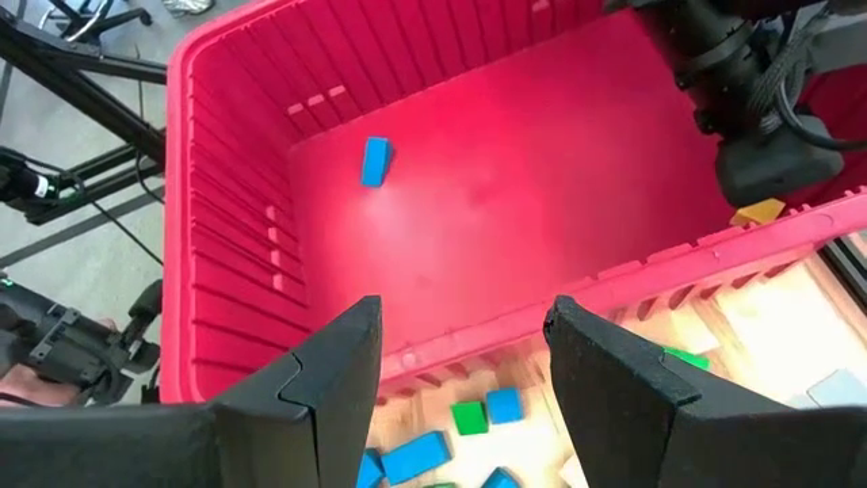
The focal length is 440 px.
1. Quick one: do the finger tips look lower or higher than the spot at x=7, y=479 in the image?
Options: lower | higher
higher
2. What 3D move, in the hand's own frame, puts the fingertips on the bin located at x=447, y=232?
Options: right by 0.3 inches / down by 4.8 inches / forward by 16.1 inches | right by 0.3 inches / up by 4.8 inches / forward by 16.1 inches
right by 0.3 inches / down by 4.8 inches / forward by 16.1 inches
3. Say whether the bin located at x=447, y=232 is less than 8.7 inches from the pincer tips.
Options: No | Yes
No
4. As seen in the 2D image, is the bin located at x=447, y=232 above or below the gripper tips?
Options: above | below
above
